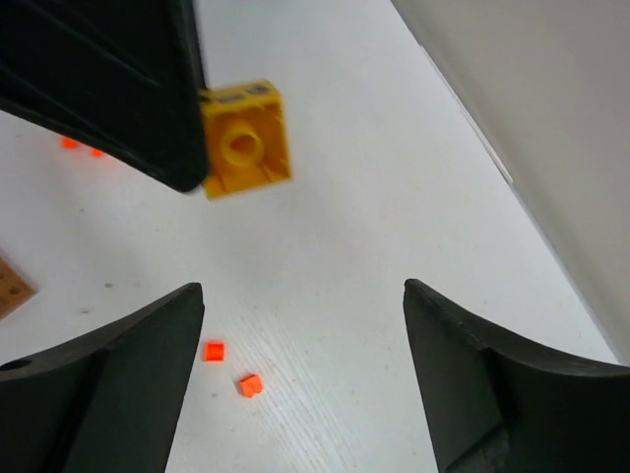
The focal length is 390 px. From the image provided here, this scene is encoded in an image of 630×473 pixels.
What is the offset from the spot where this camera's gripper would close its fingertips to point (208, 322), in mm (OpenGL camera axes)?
(-92, -55, -197)

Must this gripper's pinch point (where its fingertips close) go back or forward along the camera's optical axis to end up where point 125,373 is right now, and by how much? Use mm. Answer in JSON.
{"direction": "back", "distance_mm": 60}

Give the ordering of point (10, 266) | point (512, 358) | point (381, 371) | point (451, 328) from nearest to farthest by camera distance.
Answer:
point (512, 358), point (451, 328), point (10, 266), point (381, 371)

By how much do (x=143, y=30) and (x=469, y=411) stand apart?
0.388 feet

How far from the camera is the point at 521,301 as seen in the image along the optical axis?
0.484m

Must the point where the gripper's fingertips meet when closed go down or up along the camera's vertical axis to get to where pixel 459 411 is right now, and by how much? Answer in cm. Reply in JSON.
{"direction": "down", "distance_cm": 2.2}

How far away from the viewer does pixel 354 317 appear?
398 millimetres

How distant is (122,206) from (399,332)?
298 millimetres

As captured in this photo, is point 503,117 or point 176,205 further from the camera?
point 503,117

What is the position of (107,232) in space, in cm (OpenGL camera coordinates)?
(-18.3, 0.6, -33.8)

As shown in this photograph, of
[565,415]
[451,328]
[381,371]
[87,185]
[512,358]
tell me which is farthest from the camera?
[381,371]

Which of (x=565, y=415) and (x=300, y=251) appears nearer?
(x=565, y=415)

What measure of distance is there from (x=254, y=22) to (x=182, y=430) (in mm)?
441

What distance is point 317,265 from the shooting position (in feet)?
1.312

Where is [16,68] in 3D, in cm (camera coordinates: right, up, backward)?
(-6.9, 3.9, -8.8)

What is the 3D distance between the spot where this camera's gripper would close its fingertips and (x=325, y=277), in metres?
0.251

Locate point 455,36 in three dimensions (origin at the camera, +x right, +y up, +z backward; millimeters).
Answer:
(195, 285, -545)

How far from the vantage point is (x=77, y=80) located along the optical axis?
95 millimetres

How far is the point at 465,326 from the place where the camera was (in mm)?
96

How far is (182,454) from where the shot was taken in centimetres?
31.1

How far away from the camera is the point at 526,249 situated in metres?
0.513

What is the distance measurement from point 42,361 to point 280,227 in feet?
1.058

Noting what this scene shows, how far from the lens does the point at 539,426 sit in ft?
0.197

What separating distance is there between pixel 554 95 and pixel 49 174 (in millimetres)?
554

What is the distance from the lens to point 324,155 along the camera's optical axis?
1.449ft

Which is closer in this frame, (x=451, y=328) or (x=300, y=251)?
(x=451, y=328)

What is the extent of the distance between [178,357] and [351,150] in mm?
374
